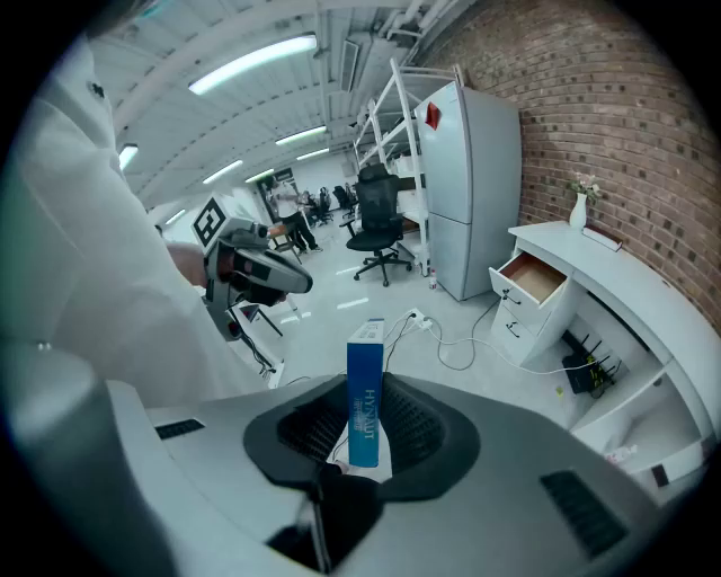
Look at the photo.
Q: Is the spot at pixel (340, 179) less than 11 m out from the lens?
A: Yes
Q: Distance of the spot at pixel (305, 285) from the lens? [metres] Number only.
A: 0.22
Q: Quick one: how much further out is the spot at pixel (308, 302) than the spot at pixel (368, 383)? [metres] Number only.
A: 1.77
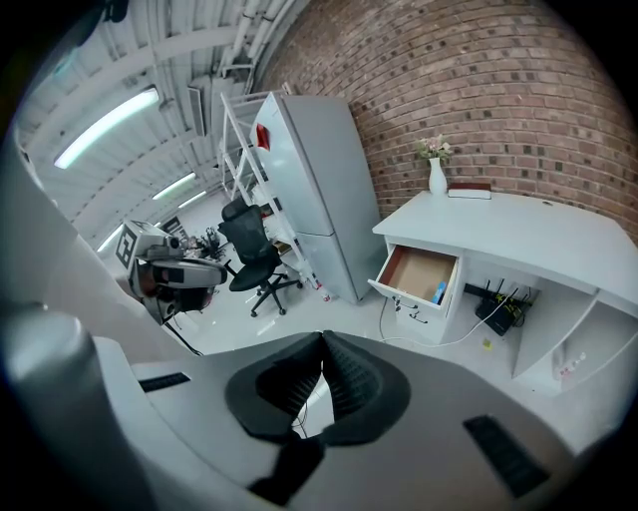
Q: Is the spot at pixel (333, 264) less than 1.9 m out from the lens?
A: Yes
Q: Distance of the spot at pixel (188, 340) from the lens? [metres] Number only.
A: 1.56
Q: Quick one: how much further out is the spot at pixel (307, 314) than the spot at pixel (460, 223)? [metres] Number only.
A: 0.93
